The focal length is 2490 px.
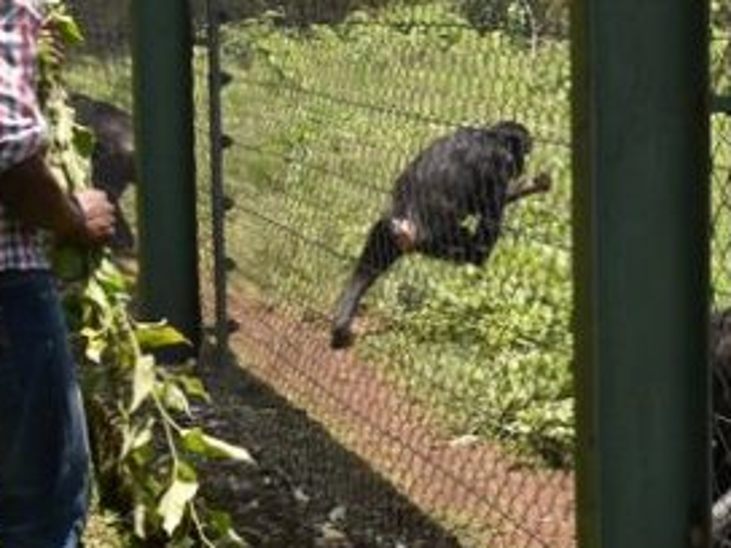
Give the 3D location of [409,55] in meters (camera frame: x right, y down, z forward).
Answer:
(0.10, -0.48, 5.53)

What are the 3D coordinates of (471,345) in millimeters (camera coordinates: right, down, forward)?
(243, 163, 5760)

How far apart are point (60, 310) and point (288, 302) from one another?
2.49 m

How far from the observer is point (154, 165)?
7.29m

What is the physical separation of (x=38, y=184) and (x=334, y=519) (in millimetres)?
1887

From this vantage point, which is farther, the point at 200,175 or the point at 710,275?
the point at 200,175

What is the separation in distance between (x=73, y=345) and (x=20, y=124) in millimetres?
1505

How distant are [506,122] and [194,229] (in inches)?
86.3

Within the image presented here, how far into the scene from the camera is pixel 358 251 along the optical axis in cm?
695

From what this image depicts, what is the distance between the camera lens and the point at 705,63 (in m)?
3.51

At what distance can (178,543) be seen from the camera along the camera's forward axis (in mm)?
4917

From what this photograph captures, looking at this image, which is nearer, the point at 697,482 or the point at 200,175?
the point at 697,482

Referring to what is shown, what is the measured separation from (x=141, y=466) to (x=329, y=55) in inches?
58.3

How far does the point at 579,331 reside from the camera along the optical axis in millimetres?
3579

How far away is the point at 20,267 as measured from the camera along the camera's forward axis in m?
4.34

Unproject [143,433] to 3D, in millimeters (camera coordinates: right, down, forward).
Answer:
(-431, 318, 5099)

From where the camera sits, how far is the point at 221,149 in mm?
6874

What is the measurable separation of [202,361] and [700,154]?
4.11 m

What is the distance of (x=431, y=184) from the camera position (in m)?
7.57

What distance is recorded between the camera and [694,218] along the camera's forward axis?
3.56m
